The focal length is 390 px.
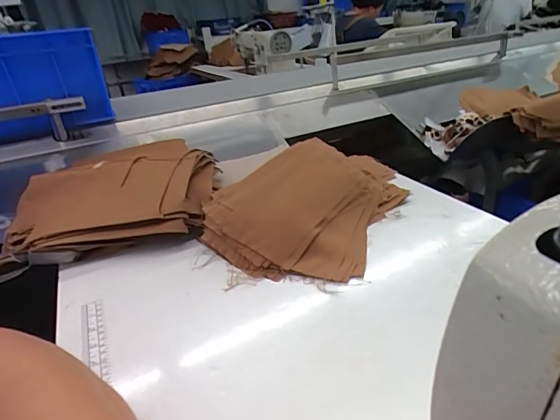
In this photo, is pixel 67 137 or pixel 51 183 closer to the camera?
pixel 51 183

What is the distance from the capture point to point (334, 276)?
17.32 inches

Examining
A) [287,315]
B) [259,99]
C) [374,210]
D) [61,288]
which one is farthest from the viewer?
[259,99]

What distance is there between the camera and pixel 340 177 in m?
0.547

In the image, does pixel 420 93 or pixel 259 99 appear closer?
pixel 259 99

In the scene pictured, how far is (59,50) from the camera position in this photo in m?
0.817

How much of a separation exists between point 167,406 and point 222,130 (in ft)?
2.170

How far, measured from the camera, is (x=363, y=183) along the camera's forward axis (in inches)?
22.32

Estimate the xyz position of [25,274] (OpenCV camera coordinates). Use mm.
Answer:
(-325, 83, 526)

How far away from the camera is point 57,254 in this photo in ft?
1.689

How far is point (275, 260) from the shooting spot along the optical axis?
0.463 metres

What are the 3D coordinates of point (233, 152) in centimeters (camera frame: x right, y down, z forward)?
(-10.5, -13.1, 90.5)

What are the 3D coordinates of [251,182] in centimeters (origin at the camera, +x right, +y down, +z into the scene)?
(-3.8, -3.7, 53.6)

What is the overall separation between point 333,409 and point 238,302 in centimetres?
16.2

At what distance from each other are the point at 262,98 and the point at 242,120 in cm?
13.9

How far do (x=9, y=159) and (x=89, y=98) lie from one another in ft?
0.636

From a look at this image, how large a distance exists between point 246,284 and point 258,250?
4.4cm

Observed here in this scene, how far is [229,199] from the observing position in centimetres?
52.0

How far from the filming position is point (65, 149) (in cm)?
85.6

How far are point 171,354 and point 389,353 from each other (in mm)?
239

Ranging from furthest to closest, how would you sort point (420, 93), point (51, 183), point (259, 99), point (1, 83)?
point (420, 93) → point (259, 99) → point (1, 83) → point (51, 183)

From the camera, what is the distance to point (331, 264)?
0.455 metres

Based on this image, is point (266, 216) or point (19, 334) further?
point (266, 216)
